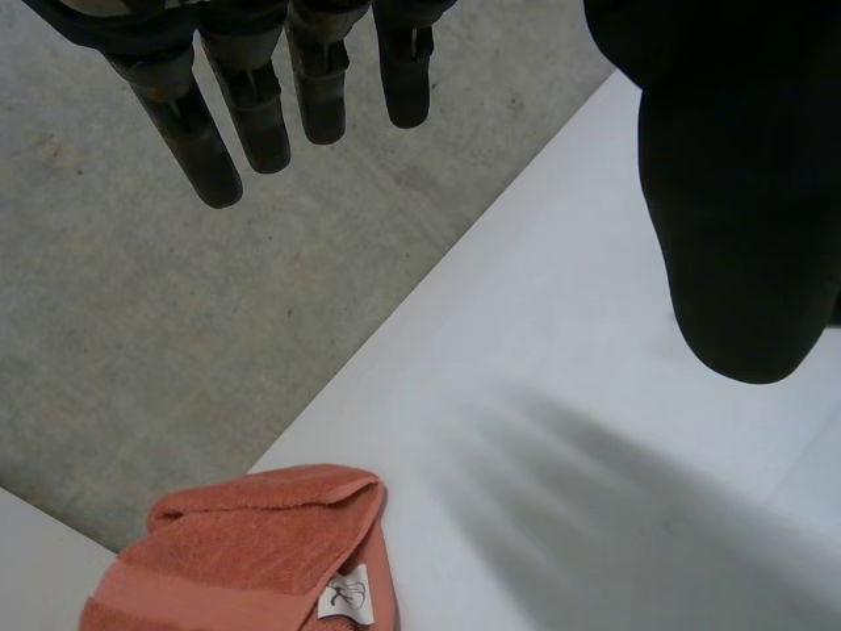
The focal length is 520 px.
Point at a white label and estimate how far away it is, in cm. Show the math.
Position in the image: (348, 598)
Edges: (321, 595), (369, 595)
Size in the image = 369 - 321 = 48 px
Actual size ≈ 2.8 cm
Distance = focal length * actual size / size in the image = 520 * 2.8 / 48 = 30.3 cm
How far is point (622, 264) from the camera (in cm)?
36.5
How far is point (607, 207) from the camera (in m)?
0.445
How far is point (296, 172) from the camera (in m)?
0.636
